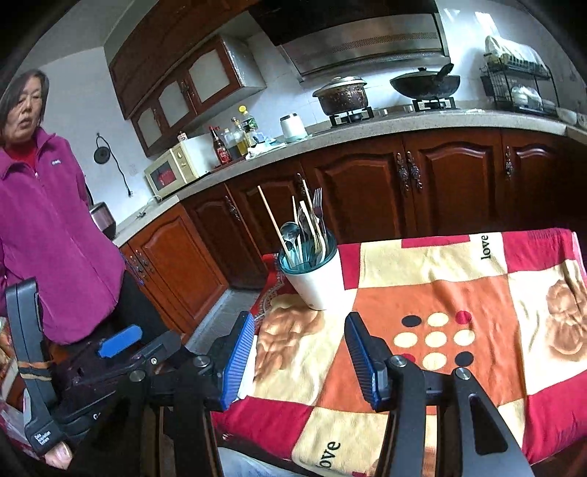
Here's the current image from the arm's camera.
What depth would a depth sensor at the camera report for the spot at (251, 256)?
(a) 16 inches
(b) 24 inches
(c) 51 inches
(d) 35 inches
(c)

What depth would a depth sensor at the camera report for the spot at (445, 164)?
(a) 25 inches
(b) 11 inches
(c) 5 inches
(d) 54 inches
(a)

What depth would a depth sensor at the camera report for the spot at (475, 150)?
(a) 11 inches
(b) 21 inches
(c) 39 inches
(b)

What depth would a depth sensor at the camera report for the spot at (346, 234)?
(a) 39 inches
(b) 58 inches
(a)

What depth would a depth sensor at the camera report for the spot at (214, 175)?
(a) 40 inches
(b) 61 inches
(c) 146 inches
(d) 95 inches
(a)

What depth would a depth sensor at the camera report for the spot at (450, 233)?
(a) 31 inches
(b) 9 inches
(c) 17 inches
(a)

Give me the depth of the spot at (138, 185).
(a) 55 inches
(b) 29 inches
(a)

